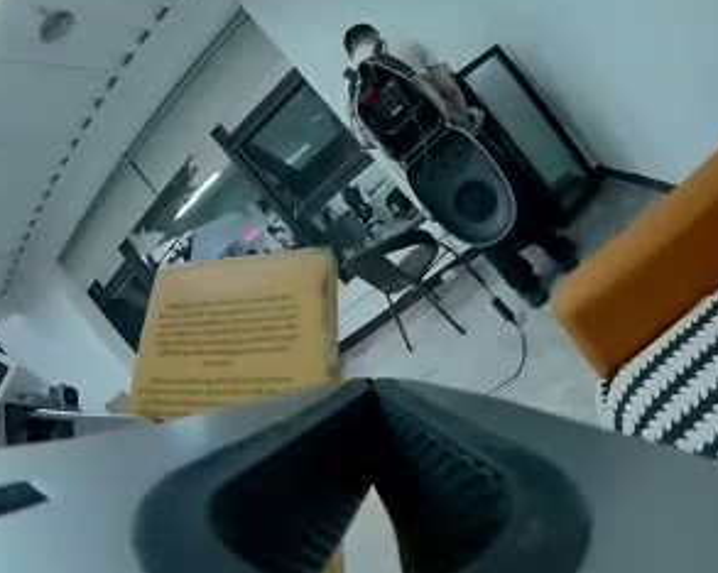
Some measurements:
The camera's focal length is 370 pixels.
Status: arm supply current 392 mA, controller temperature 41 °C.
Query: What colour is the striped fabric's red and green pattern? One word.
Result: Black-and-white
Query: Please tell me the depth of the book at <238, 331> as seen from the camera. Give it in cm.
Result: About 29 cm
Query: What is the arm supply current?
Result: The arm supply current is 392 mA.
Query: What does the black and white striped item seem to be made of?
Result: It seems to be made of woven fabric.
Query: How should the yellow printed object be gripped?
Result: Firmly, by its narrow edges
